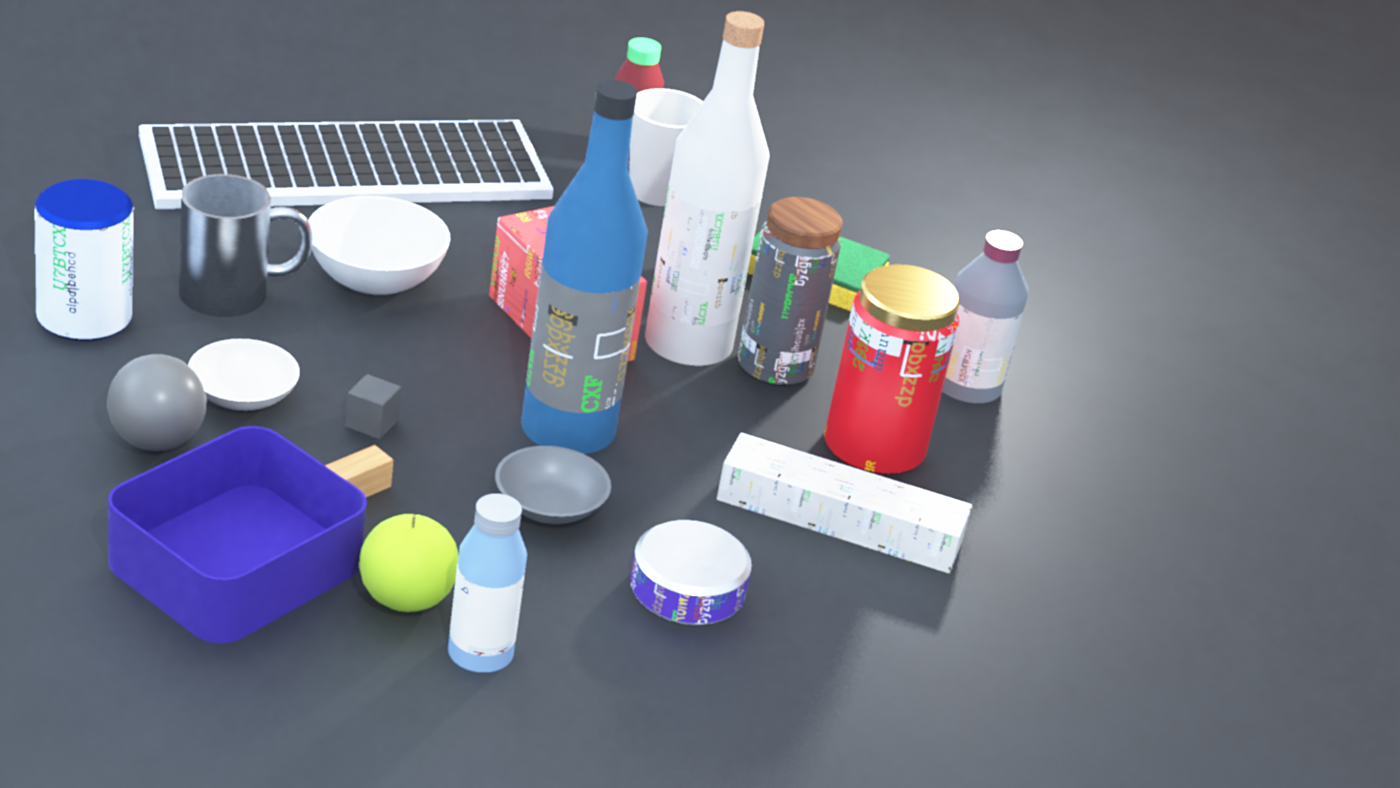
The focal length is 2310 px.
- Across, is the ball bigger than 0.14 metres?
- No
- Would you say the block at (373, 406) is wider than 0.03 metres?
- Yes
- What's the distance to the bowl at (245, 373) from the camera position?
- Depth: 1.8 metres.
